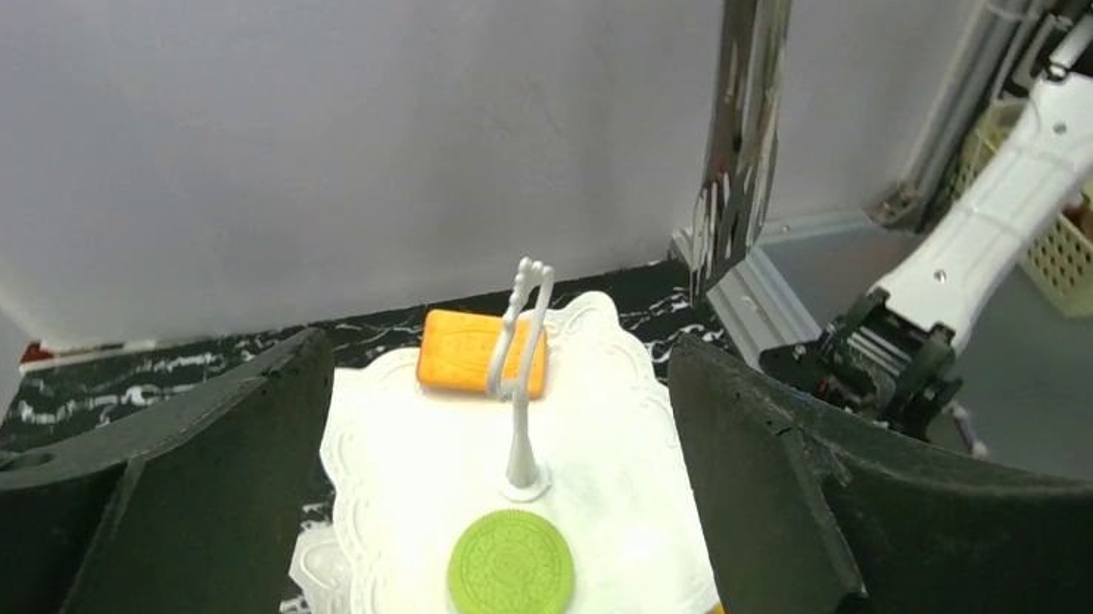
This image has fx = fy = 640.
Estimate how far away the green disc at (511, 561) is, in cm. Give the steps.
Actual size ≈ 4.2 cm
Opposite edges: (451, 561), (572, 561)
Size in the image = 572 − 451 = 121 px
Distance = focal length × actual size ÷ size in the image = 640 × 4.2 ÷ 121 = 22.2 cm
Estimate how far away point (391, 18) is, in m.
0.499
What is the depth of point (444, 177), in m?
0.613
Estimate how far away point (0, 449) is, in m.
0.576
